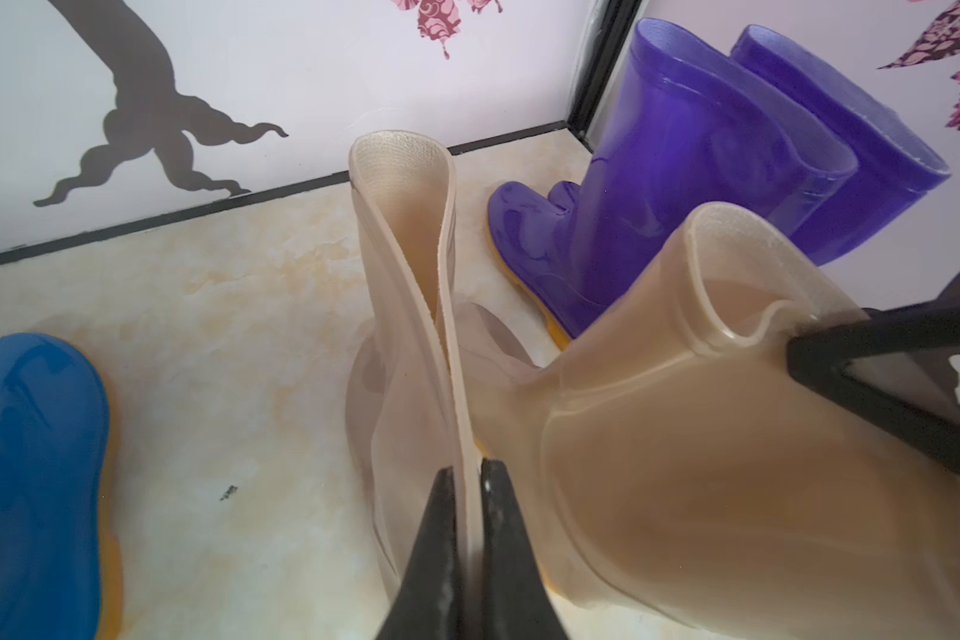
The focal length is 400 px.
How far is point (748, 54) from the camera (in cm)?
29.9
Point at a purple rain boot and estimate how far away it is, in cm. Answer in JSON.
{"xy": [707, 137], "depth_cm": 27.0}
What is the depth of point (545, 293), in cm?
43.2
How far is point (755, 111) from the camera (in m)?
0.247
